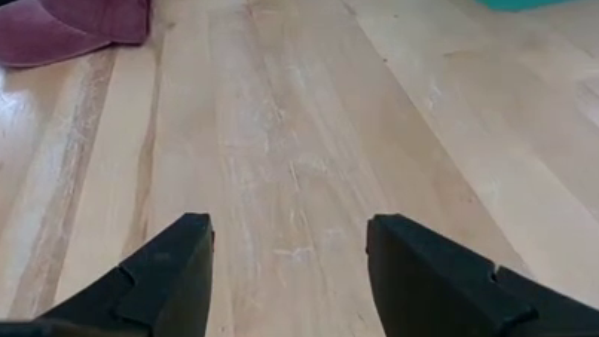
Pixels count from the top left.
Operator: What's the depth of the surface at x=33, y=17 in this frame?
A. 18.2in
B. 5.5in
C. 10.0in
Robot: A
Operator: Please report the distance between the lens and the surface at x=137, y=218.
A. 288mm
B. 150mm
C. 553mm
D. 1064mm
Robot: A
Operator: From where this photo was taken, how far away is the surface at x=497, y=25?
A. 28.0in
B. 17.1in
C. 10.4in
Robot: B
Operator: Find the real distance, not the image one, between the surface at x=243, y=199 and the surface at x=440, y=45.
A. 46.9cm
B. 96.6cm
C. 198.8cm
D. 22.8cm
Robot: D
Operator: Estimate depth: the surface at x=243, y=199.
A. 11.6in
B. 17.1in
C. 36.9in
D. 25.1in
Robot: A
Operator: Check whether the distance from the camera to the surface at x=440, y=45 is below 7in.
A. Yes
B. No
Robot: B
